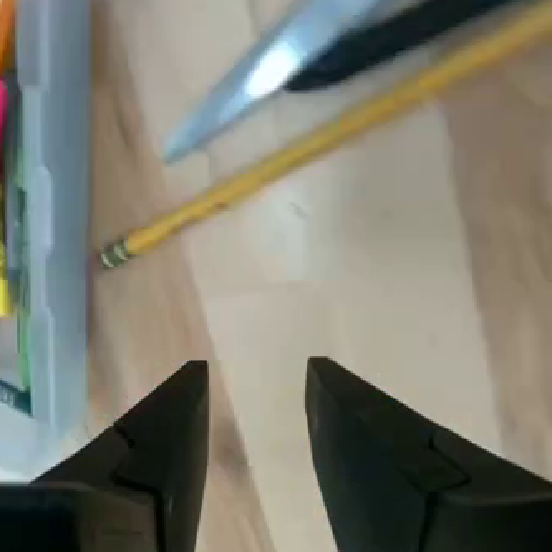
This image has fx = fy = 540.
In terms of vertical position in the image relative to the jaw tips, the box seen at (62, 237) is further up.
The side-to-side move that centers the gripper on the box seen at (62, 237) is 2.3 inches to the left.
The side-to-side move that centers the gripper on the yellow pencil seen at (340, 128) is 1.0 inches to the right.
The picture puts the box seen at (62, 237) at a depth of 6.9 inches.
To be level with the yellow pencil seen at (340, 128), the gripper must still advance 2.4 inches.
